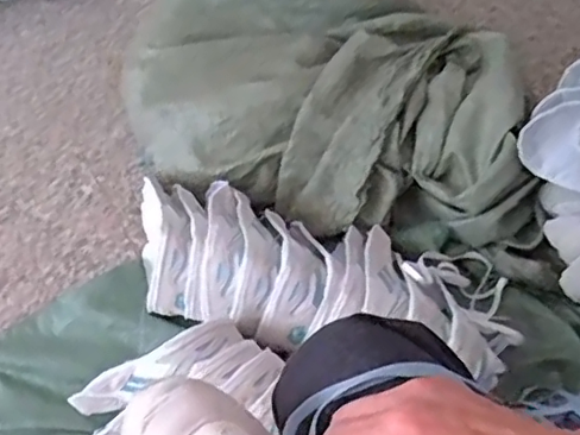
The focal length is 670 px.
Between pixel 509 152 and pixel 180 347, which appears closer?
pixel 180 347

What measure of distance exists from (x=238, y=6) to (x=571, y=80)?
1.601 ft

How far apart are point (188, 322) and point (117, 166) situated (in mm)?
338

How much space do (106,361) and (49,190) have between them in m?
0.341

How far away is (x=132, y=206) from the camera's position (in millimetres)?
1054

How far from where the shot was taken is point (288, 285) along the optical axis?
812mm

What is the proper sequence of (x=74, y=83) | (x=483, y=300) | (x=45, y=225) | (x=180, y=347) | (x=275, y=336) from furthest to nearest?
(x=74, y=83) > (x=45, y=225) > (x=483, y=300) > (x=275, y=336) > (x=180, y=347)

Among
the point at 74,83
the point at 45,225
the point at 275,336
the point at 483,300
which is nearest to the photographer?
the point at 275,336

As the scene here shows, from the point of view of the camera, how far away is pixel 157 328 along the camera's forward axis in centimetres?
89.6

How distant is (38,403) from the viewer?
0.854m

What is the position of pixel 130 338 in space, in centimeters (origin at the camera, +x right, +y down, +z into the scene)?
(-21.4, 16.1, 89.0)

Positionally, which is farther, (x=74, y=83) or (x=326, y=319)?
(x=74, y=83)

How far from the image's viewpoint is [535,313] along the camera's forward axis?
2.970 ft

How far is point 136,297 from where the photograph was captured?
92.5 cm

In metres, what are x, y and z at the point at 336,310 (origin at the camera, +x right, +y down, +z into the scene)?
(0.055, 0.110, 0.790)

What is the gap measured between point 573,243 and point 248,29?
558mm

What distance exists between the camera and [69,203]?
1.054m

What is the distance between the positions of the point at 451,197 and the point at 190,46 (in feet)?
1.521

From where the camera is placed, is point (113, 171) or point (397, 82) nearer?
point (397, 82)

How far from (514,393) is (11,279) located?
728 millimetres

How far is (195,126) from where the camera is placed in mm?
979

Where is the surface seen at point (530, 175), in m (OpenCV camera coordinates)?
(0.317, -0.055, 0.896)

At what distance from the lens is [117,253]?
3.289 feet
